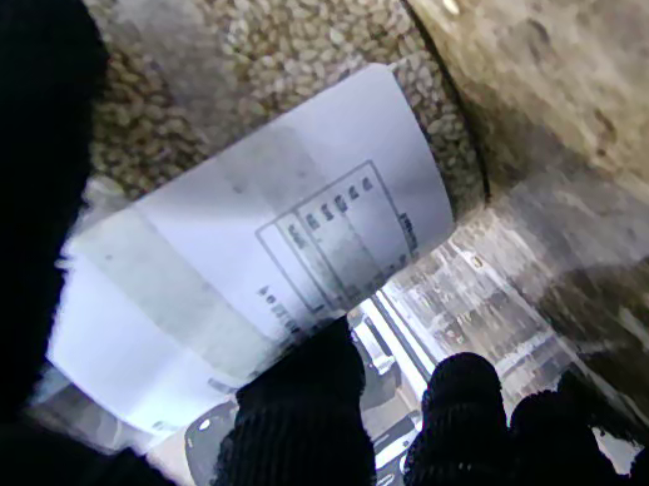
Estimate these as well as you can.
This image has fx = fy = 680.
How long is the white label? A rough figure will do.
6 centimeters
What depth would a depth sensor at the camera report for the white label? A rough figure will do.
9 centimeters
